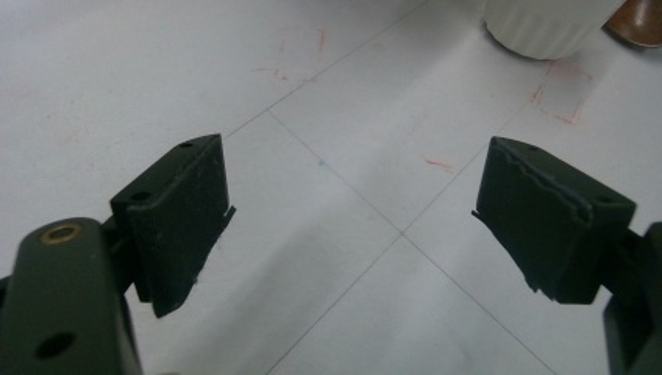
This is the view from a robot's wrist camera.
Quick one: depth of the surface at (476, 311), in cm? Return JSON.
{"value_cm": 13.5}

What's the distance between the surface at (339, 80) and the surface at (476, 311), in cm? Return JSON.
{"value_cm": 13.2}

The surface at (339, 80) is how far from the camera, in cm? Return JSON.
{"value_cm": 18.7}

